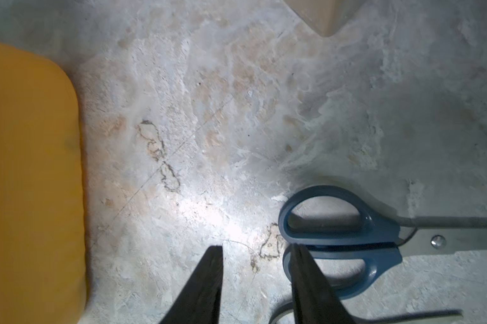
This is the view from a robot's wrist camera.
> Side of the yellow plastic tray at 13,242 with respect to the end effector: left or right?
left
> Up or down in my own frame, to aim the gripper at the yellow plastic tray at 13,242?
down
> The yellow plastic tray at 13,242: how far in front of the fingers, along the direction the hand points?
approximately 2.4 cm
